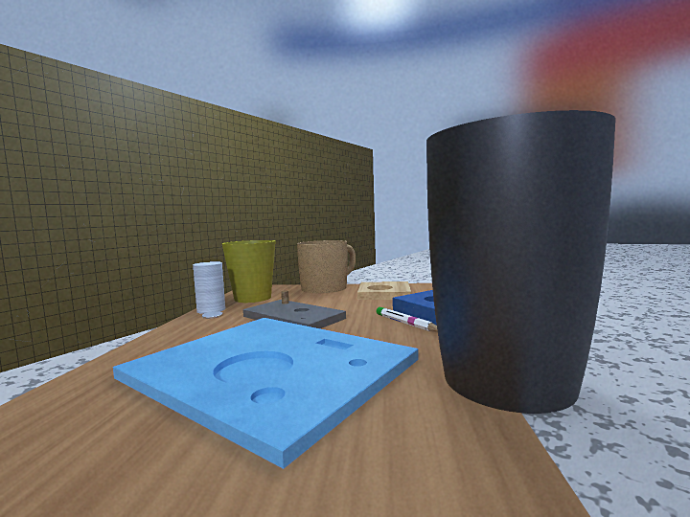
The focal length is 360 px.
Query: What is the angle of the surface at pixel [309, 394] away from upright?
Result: 90°
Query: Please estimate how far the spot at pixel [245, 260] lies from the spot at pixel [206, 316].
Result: 3.5 inches
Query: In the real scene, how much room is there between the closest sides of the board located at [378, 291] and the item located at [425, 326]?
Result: 2.7 inches
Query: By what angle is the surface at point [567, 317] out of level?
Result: 85°
